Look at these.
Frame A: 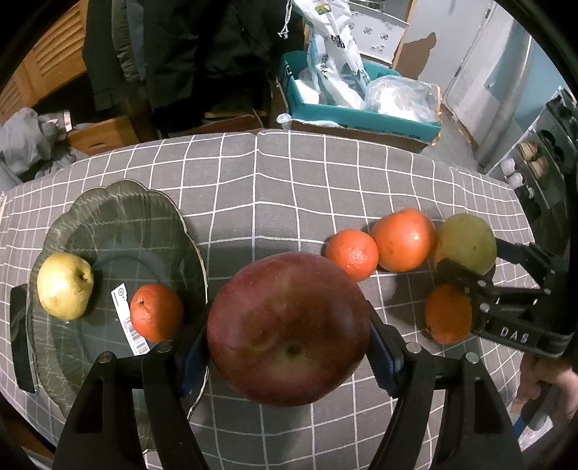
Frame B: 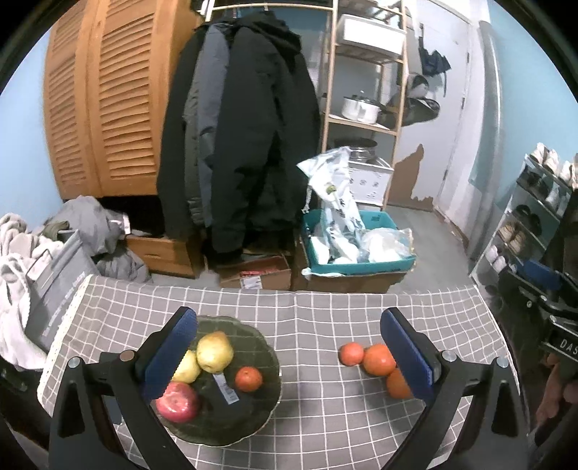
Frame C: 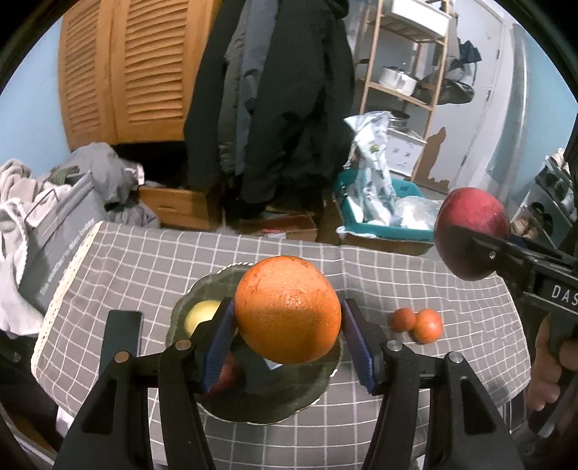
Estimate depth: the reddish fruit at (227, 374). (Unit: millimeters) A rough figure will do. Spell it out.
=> Two hundred twenty-eight millimetres
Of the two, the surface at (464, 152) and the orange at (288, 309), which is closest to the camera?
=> The orange at (288, 309)
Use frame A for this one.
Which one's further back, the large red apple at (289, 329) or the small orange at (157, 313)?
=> The small orange
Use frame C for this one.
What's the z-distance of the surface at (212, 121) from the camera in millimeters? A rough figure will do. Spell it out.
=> Four hundred ninety-nine millimetres
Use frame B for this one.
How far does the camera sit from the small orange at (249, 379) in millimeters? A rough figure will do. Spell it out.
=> Three hundred millimetres
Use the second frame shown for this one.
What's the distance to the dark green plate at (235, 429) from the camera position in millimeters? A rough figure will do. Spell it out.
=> Two hundred fifty-six millimetres
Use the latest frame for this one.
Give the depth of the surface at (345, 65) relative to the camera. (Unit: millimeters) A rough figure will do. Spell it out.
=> Four hundred fifty-two millimetres
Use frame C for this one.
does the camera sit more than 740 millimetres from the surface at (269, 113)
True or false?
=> False
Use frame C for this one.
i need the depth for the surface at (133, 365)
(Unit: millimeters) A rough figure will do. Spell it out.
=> Sixty millimetres
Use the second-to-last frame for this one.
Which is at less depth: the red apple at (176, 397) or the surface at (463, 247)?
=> The red apple at (176, 397)
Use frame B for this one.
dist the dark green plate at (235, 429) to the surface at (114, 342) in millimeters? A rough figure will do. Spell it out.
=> Three hundred twelve millimetres
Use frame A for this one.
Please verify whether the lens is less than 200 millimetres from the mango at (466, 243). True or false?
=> True
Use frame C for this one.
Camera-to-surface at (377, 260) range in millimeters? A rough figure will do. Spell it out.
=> Four hundred thirty-one millimetres
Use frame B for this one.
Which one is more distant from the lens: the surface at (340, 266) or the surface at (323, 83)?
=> The surface at (323, 83)
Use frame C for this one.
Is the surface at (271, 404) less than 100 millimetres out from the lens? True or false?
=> False
